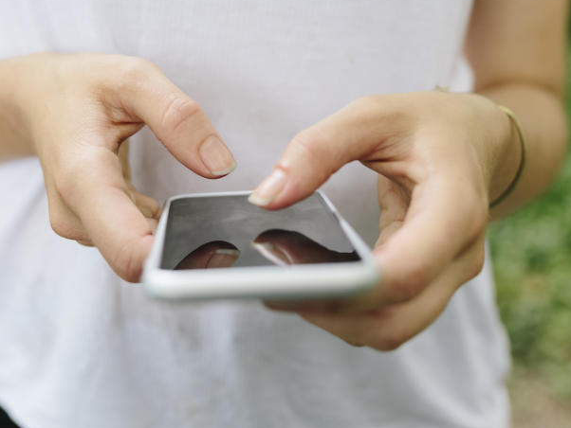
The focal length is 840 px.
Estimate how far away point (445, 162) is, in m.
0.254
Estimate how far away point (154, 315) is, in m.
0.327
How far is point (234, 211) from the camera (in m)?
0.284
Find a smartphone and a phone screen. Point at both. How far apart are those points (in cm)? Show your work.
Smartphone: pixel (256, 250), depth ≈ 26.3 cm
Phone screen: pixel (250, 235), depth ≈ 27.2 cm
Offset across the image ≈ 0.4 cm
Depth offset = 27.2 - 26.3 = 0.9 cm
Straight-line distance = sqrt(offset across the image^2 + depth offset^2) = sqrt(0.4^2 + 0.9^2) = 1.0 cm
